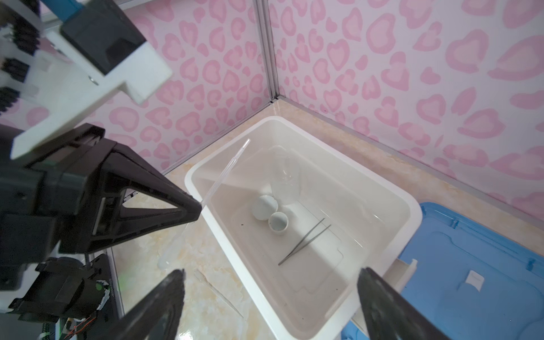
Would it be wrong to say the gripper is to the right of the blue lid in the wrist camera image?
yes
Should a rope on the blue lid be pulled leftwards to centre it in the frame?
yes
